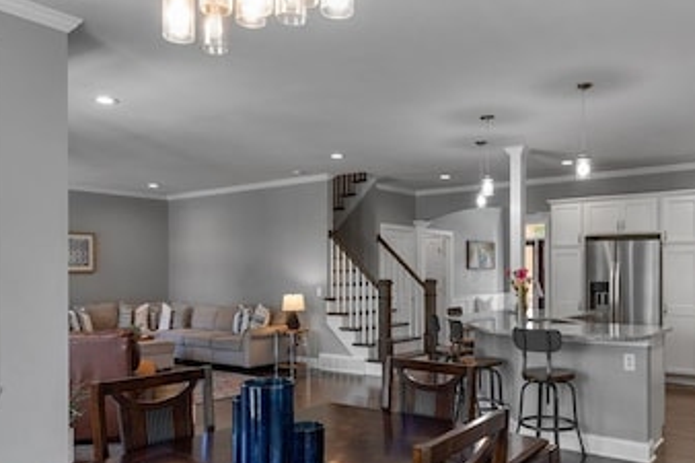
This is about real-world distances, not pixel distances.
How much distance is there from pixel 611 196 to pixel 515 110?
3142 millimetres

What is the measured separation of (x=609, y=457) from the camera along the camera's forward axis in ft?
13.9

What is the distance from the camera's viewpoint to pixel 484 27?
343 cm

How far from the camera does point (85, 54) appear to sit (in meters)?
4.03

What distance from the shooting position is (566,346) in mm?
4597

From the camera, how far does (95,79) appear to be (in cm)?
451

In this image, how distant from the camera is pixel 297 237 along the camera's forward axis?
8974 millimetres

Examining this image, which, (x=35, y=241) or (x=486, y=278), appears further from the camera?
(x=486, y=278)

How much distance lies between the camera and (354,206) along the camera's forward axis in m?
9.06

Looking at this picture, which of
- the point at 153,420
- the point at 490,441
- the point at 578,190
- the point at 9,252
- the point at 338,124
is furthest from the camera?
the point at 578,190

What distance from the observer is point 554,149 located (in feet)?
21.3

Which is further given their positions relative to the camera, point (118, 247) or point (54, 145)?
point (118, 247)

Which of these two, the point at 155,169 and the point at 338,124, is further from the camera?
the point at 155,169

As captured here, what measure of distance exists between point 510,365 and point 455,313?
324 cm

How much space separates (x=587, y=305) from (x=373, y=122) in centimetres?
367

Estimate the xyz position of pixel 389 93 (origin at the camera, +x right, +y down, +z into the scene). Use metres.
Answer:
(0.32, -1.00, 4.68)

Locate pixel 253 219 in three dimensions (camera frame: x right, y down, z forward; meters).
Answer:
(-1.36, -0.16, 9.54)

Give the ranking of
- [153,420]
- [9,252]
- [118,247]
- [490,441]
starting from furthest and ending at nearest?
1. [118,247]
2. [9,252]
3. [153,420]
4. [490,441]

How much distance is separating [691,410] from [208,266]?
712cm

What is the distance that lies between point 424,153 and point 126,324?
5366mm

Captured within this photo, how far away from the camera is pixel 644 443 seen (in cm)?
413

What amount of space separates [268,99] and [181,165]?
3.29m

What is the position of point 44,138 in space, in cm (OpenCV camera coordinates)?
(-152, -46, 336)
